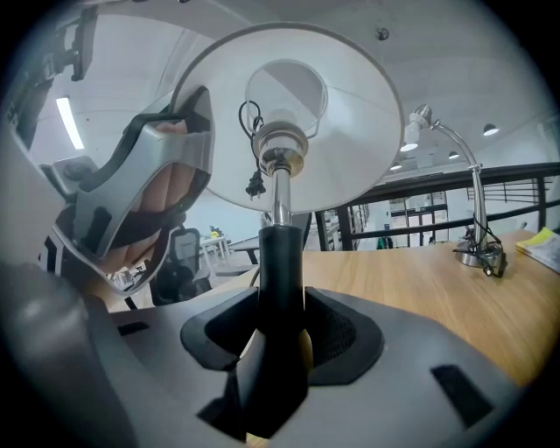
depth separation point [180, 240] to point [385, 223] - 501.8 centimeters
depth at point [336, 264] - 44.7 centimeters
further back: point [399, 213] or point [355, 262] - point [399, 213]
closer to viewer point [370, 197] vs point [360, 257] - point [360, 257]
line length point [336, 264] to point [180, 240] - 110.0 centimeters
point-to-point distance point [355, 262]–point [360, 257] - 5.1 centimeters
